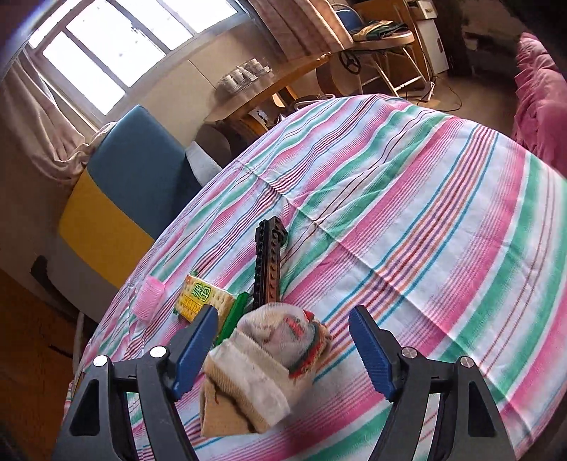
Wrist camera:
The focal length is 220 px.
The pink ribbed plastic roller @ x=149, y=298 to the dark brown studded building-block bar @ x=270, y=262, how far? No need to be exact.
Answer:
21 centimeters.
Point x=160, y=171 is how far from point x=463, y=177? No need to be exact.
Answer:
94 centimeters.
How far away from the viewer does point x=398, y=417 sit? No need to be exact.
Answer:
4 centimeters.
Which lies at a shorter distance from the camera: the dark brown studded building-block bar @ x=270, y=262 or the pink ribbed plastic roller @ x=149, y=298?
Answer:
The dark brown studded building-block bar.
What is the range offset of point x=287, y=66 behind point x=393, y=178? No need to be exact.
Answer:
55 centimeters.
Let me know the depth of point x=160, y=171. No need to be exact.
Answer:
75 centimeters.
Report the depth value at point x=188, y=272. No need to be exact.
Answer:
27 centimeters.
